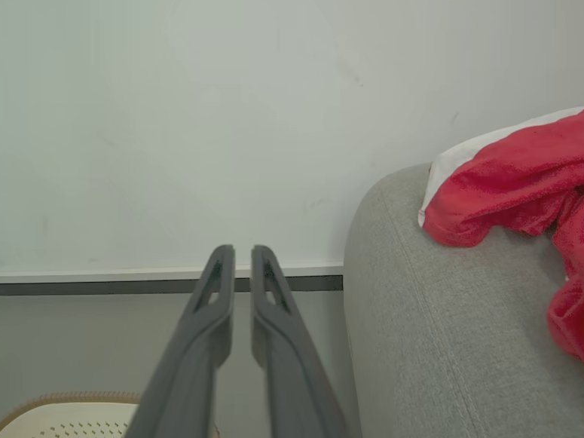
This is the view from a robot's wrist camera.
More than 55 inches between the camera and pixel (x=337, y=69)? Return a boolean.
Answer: false
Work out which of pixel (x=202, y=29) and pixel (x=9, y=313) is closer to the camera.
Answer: pixel (x=202, y=29)
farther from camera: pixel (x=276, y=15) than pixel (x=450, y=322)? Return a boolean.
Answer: true
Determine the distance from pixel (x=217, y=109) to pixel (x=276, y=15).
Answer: about 6.4 inches
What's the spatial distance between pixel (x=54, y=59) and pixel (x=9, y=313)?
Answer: about 19.8 inches
